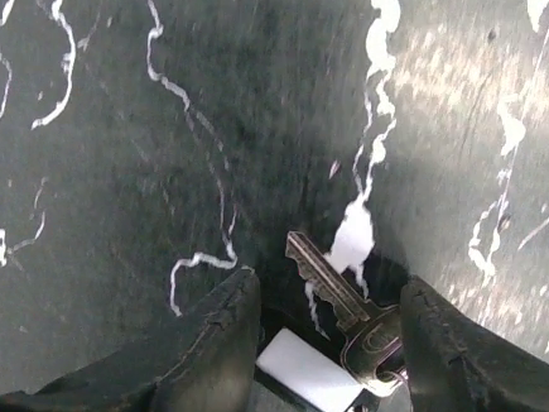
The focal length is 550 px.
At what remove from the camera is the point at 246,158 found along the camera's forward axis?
0.471ft

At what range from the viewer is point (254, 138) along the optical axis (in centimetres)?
14.2

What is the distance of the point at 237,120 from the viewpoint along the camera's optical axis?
0.142 metres

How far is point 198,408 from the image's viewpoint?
0.269 ft

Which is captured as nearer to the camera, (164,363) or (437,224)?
(164,363)

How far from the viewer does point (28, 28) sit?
0.141 metres

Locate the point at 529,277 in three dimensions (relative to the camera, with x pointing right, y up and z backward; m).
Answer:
(0.071, -0.020, -0.144)

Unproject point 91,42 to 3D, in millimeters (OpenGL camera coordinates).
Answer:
(-45, 40, -141)

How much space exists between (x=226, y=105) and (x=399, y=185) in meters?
0.049

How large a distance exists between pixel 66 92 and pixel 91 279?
0.164 ft

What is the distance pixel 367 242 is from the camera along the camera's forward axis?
146mm

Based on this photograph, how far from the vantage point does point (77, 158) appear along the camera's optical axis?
14.8 cm

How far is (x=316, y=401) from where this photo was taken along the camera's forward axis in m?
0.147

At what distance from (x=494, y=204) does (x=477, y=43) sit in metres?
0.042

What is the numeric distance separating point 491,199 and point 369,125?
3.8 cm

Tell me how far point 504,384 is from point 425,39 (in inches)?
3.54

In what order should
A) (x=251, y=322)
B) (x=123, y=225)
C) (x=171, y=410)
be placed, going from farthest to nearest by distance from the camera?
(x=123, y=225) → (x=251, y=322) → (x=171, y=410)

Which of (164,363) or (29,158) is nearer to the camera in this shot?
(164,363)

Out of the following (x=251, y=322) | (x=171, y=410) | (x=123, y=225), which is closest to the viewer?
(x=171, y=410)

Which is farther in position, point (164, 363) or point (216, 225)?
point (216, 225)

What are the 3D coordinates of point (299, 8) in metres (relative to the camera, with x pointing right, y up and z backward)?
(0.006, 0.048, -0.134)

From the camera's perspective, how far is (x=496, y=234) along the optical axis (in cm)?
14.2

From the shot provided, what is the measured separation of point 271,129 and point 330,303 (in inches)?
1.97
